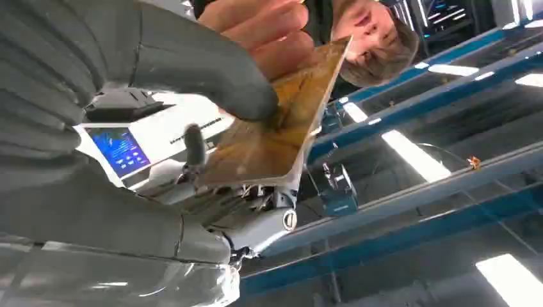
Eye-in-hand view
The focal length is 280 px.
distance camera the surface at x=162, y=108
Report lengths in feet.
4.5
How much distance separates the camera from the surface at x=337, y=188, in feet?
7.4
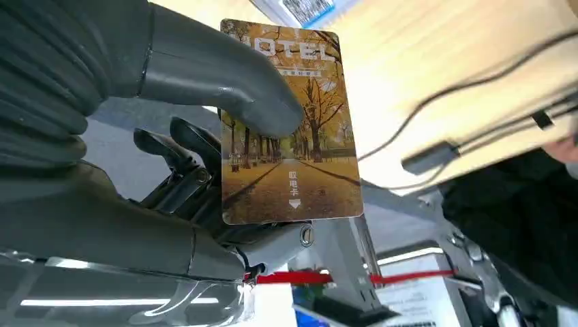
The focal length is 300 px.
distance camera the surface at x=309, y=289
Report lengths in feet.
4.3
How much distance separates the camera from the surface at x=335, y=255, in feet?
4.4
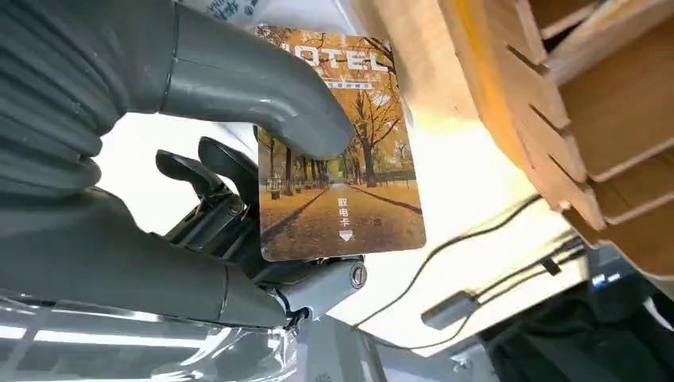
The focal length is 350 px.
distance camera the surface at x=640, y=165
Report lengths in feet.
0.5
How much distance separates the camera from the surface at x=639, y=254, in feet?
0.5
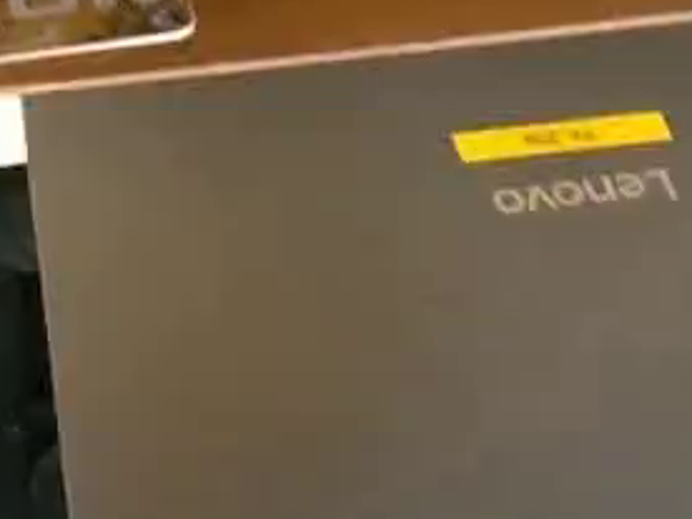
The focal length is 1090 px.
distance camera the surface at x=106, y=26
Report lengths in feet.
0.4
How much distance separates the camera from the surface at x=349, y=462, in feet?
1.0
